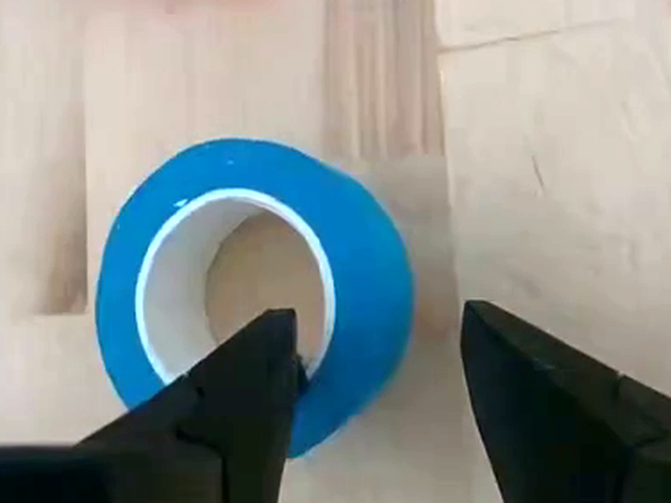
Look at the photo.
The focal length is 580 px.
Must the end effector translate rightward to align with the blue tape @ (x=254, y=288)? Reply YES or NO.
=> NO
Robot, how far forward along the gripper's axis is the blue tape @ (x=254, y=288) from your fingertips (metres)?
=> 0.018
